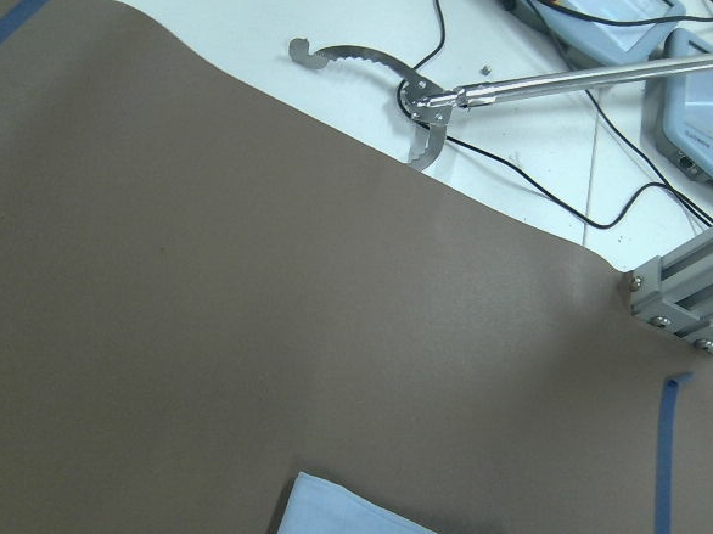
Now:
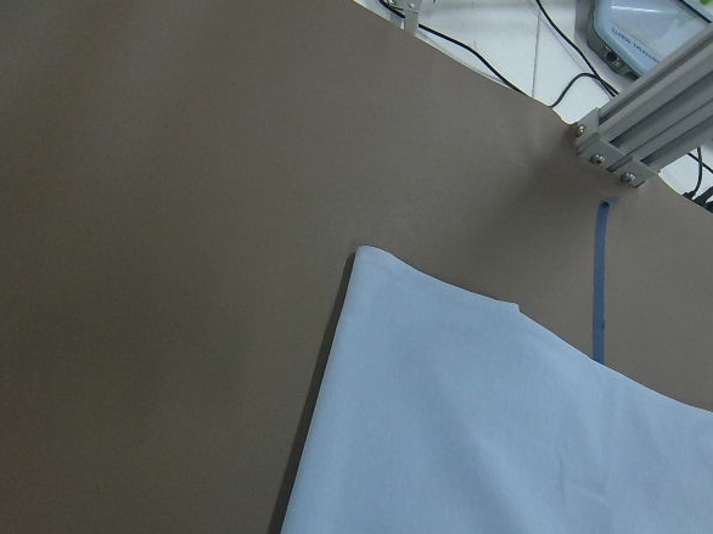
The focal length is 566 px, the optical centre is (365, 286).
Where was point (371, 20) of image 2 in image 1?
[364, 155]
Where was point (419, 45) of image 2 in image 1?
[423, 182]
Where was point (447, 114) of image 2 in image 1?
[454, 271]
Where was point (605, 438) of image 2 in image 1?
out of view
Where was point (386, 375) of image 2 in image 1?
out of view
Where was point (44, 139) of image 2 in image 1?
out of view
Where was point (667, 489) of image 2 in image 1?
out of view
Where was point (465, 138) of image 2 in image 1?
[477, 301]
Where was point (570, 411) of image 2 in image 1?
out of view
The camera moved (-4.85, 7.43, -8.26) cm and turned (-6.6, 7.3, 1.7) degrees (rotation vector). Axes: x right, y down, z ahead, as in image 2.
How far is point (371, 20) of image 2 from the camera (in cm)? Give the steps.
Same point in image 1: (364, 155)
Lens distortion: small
With the camera's turn undone = (364, 155) rotated by (6.6, -7.3, -1.7) degrees = (285, 84)
Disparity in x = 285 - 371 = -86 px
Pixels from centre = 285 - 365 = -80 px
Depth = (focal length · move right - pixels from centre · move ahead) / disparity = (566 · (-4.85) - (-80) · (-8.26)) / (-86) = (-2745.1 - 660.8) / (-86) = -3405.9 / (-86) = 39.6 cm
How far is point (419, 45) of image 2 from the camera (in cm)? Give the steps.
Same point in image 1: (423, 182)
Lens distortion: small
With the camera's turn undone = (423, 182) rotated by (6.6, -7.3, -1.7) degrees = (347, 113)
Disparity in x = 347 - 419 = -72 px
Pixels from centre = 347 - 365 = -18 px
Depth = (focal length · move right - pixels from centre · move ahead) / disparity = (566 · (-4.85) - (-18) · (-8.26)) / (-72) = (-2745.1 - 148.68) / (-72) = -2893.78 / (-72) = 40.2 cm
